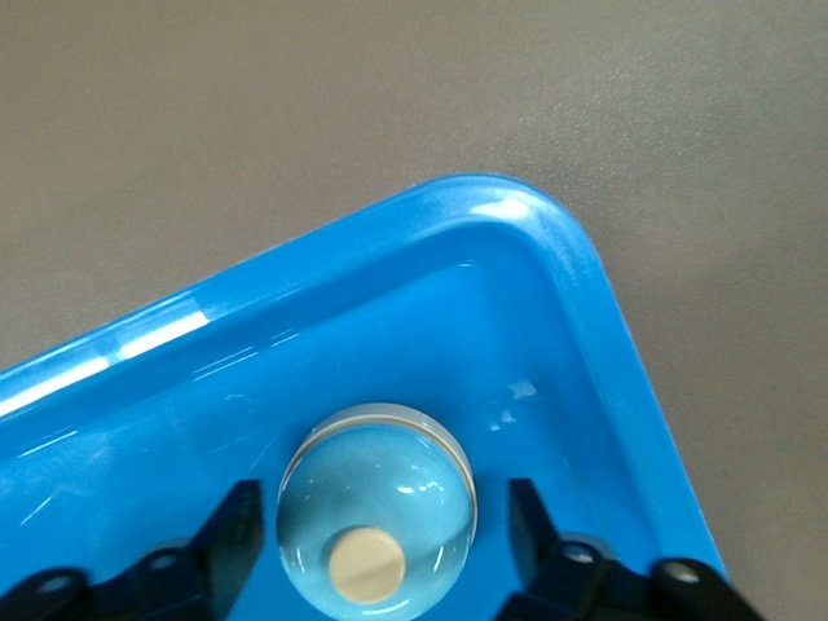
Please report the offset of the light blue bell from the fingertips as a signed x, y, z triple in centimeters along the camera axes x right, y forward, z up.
(0.3, -2.3, 2.0)
